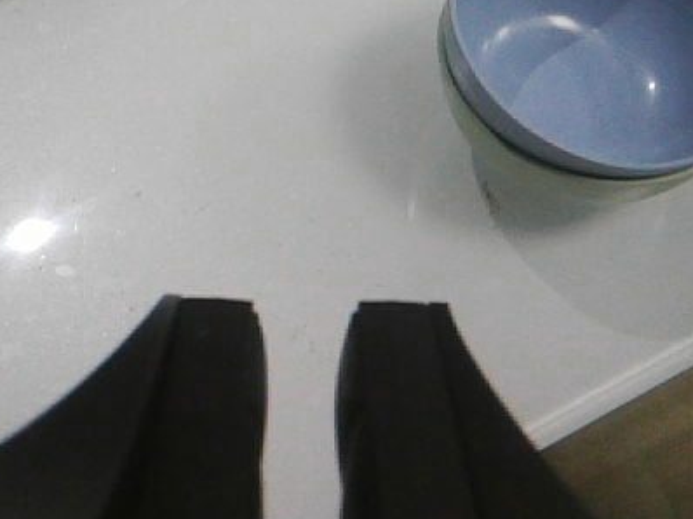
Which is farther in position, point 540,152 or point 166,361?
point 540,152

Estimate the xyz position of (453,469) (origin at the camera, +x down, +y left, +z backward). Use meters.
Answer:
(0.020, -0.010, -0.087)

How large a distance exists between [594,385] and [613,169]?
92 millimetres

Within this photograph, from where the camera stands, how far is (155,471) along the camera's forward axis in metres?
0.086

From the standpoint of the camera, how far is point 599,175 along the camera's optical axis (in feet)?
1.080

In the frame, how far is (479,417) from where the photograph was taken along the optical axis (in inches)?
3.70

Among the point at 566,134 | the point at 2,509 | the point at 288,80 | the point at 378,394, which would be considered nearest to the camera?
the point at 2,509

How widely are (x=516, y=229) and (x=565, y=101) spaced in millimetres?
64

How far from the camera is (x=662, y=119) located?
15.21 inches

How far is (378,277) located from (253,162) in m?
0.081

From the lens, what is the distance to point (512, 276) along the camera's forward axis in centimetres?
37.8

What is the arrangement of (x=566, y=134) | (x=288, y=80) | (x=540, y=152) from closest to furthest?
(x=540, y=152) → (x=566, y=134) → (x=288, y=80)

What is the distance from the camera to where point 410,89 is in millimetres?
418

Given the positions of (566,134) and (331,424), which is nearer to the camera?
(331,424)

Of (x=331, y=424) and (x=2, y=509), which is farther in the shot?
(x=331, y=424)

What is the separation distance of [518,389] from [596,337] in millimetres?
42

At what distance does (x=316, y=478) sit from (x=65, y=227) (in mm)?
155

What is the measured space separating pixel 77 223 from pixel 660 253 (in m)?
0.259

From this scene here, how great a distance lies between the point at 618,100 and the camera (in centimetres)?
39.7

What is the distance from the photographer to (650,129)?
0.386m

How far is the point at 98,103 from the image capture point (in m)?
0.409

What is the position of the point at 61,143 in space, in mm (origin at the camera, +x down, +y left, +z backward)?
(-55, 135, -398)

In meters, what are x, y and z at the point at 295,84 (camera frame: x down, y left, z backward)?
(-0.087, 0.025, -0.417)
